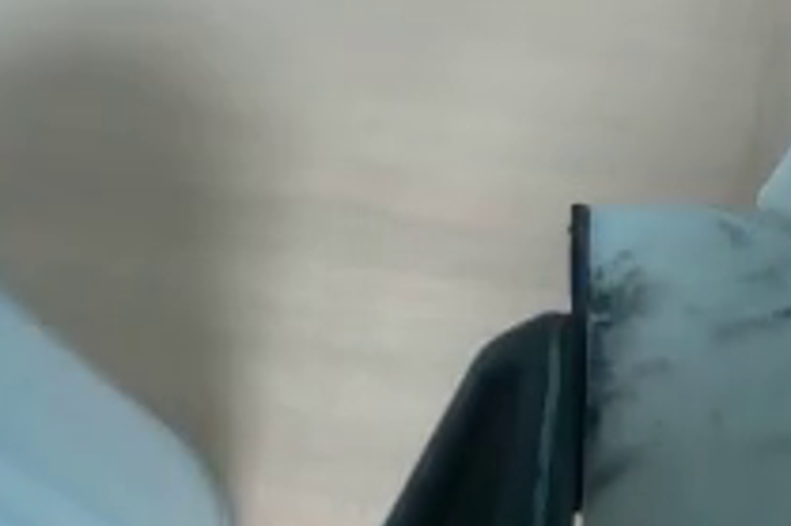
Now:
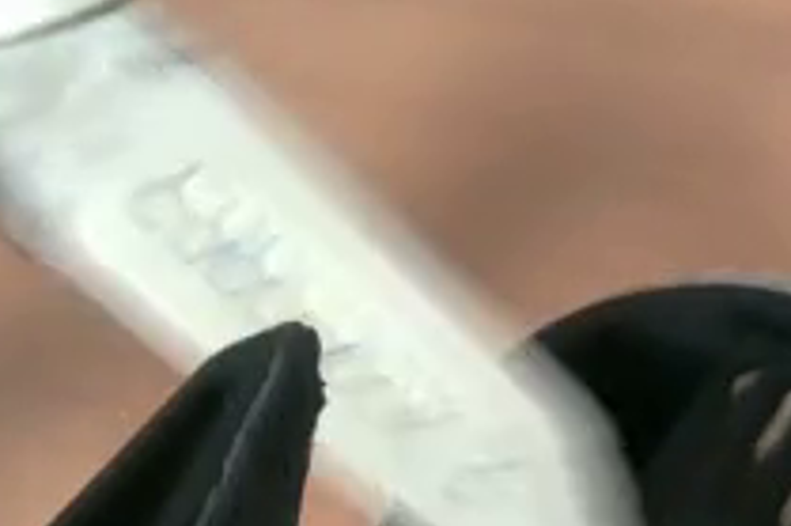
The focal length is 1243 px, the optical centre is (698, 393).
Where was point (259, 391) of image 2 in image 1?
on the gripper
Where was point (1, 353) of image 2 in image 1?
out of view
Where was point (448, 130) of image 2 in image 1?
out of view
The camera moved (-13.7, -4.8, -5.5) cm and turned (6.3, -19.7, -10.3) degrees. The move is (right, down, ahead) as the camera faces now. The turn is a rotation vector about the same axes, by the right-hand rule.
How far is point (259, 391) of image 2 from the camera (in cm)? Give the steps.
Same point in image 1: it moves with the camera, so can't triangulate
Depth: about 10.9 cm
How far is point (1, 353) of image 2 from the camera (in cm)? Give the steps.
Same point in image 1: out of view, so can't triangulate
Depth: about 73.4 cm
